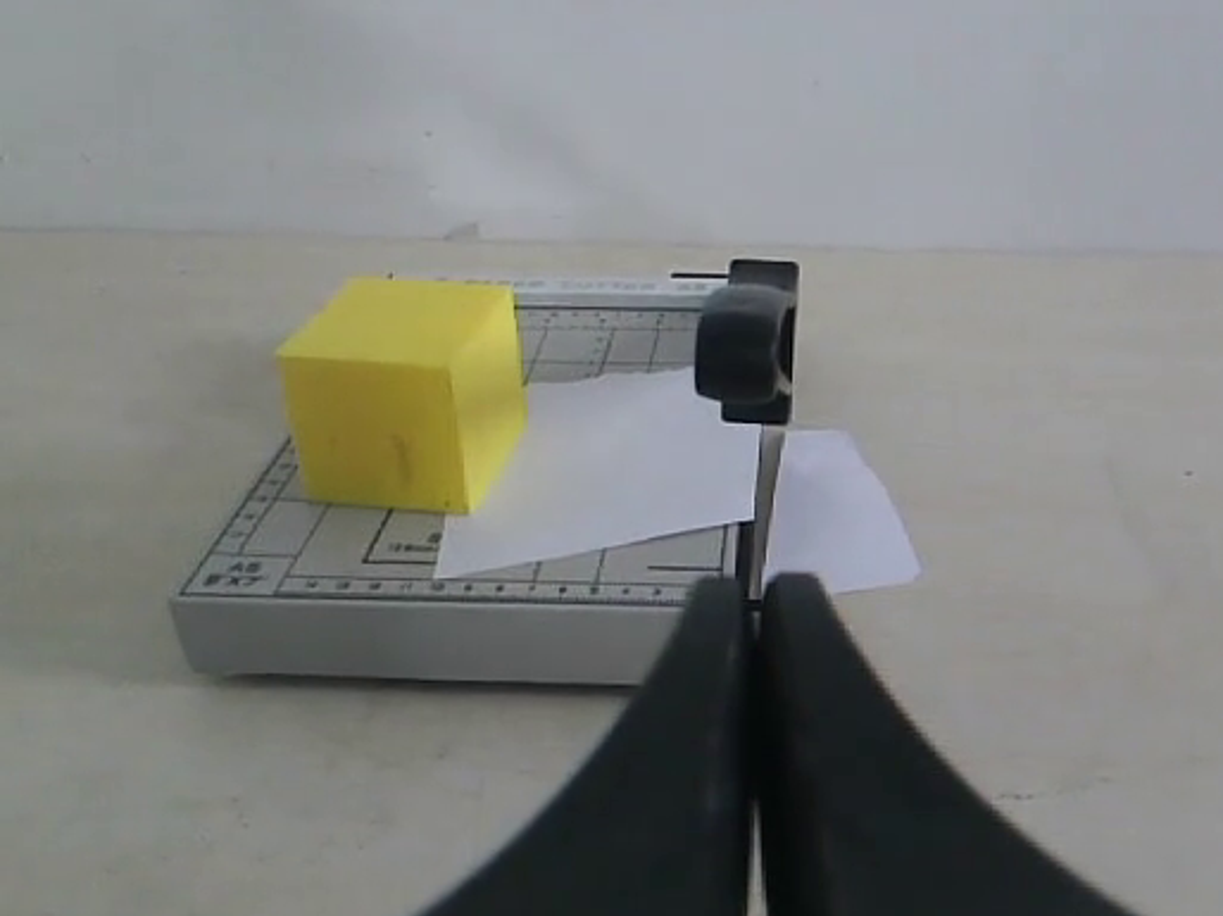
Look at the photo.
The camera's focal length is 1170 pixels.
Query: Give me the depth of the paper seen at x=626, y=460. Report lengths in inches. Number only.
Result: 17.3
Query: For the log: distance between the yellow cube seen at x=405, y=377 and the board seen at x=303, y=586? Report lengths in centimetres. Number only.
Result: 7.4
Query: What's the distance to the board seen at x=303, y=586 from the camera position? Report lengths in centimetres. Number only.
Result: 38.1
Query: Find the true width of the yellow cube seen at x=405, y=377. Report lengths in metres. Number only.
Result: 0.086
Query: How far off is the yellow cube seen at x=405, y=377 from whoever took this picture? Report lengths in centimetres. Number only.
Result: 38.6
